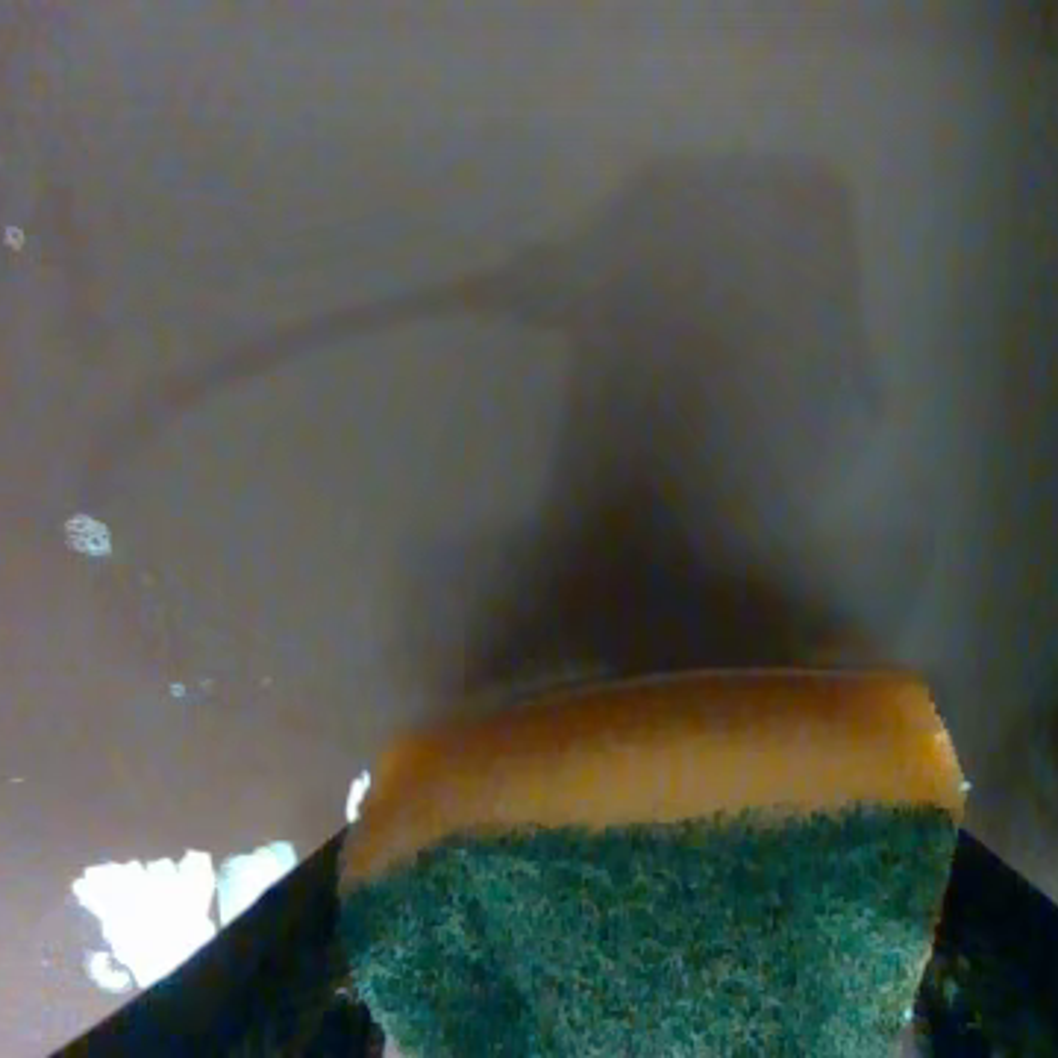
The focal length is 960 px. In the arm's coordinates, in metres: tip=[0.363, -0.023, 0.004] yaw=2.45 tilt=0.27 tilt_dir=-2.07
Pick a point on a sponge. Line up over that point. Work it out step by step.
Sponge: at (648, 853)
Going straight down, the gripper lands at: (647, 869)
Gap right in the image ≈ 0.001 m
Gap up in the image ≈ 0.011 m
Image right, in the arm's axes = (cos(yaw), sin(yaw)) = (cos(2.45), sin(2.45)) = (-0.770, 0.638)
Image up, in the arm's axes = (-sin(yaw), cos(yaw)) = (-0.638, -0.770)
Move = gap right × image right + gap up × image up = 0.001 × (-0.770, 0.638) + 0.011 × (-0.638, -0.770) = (-0.008, -0.008) m
New position = tip + move = (0.363, -0.023) + (-0.008, -0.008) = (0.355, -0.031) m
Distance to move = √((-0.008)² + (-0.008)²) = 0.011 m
Lined up before moving (within 0.02 m)? 0.011 < 0.02, so yes
